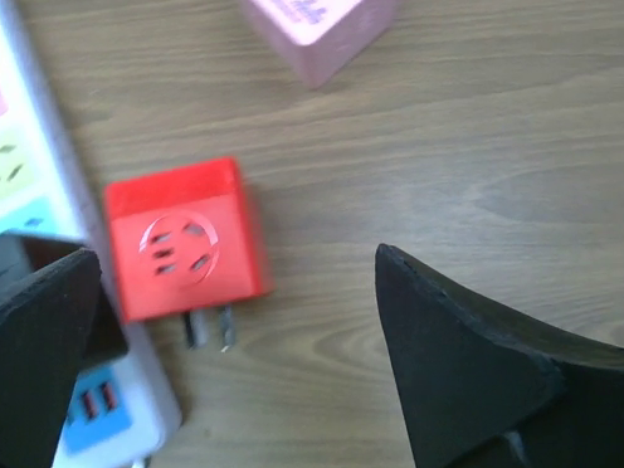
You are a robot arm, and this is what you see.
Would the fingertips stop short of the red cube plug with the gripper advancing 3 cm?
yes
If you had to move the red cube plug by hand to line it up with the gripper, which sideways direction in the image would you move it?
right
